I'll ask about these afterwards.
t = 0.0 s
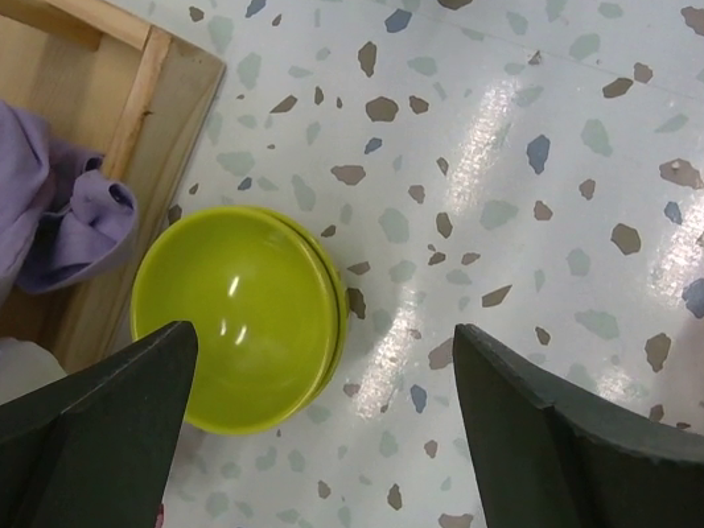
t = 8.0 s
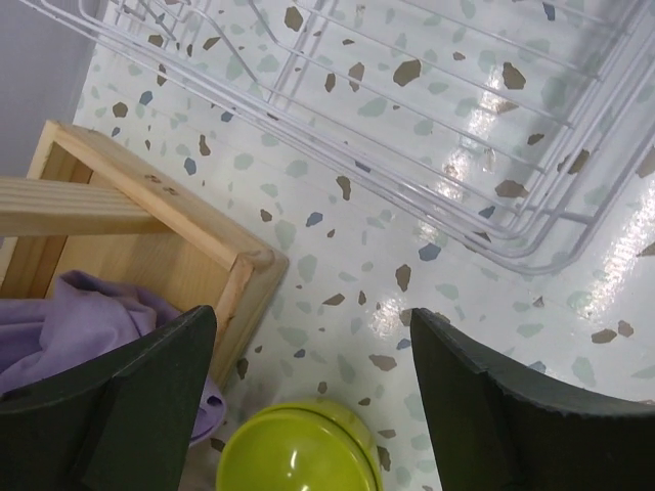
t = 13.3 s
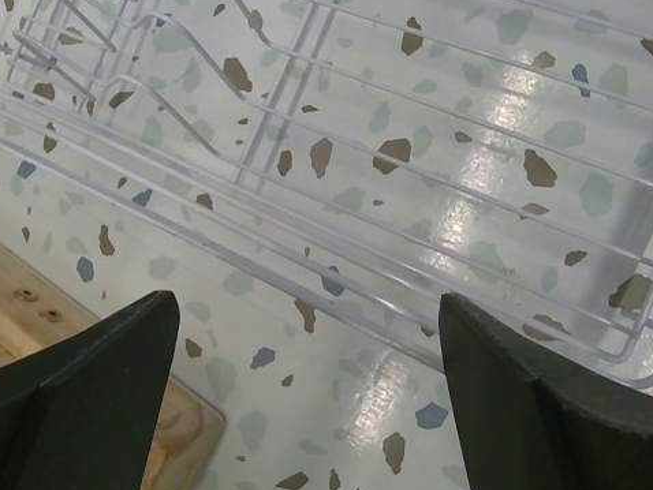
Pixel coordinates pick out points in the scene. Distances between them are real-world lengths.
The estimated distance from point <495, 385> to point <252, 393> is 20.8 cm.
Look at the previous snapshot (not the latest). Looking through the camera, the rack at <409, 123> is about 28.5 cm away.
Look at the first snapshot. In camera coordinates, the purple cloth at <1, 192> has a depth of 26.4 cm.
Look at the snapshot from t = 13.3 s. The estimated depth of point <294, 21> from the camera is 28.7 cm.
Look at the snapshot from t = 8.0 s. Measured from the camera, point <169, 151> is 35.7 cm away.
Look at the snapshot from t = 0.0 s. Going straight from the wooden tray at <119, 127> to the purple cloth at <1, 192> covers 6.8 cm.
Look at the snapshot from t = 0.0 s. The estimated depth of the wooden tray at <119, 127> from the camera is 28.2 cm.
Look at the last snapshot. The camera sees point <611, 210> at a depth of 23.7 cm.
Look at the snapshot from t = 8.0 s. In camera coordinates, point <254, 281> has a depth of 28.1 cm.
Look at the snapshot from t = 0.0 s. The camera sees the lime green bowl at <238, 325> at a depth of 29.1 cm.
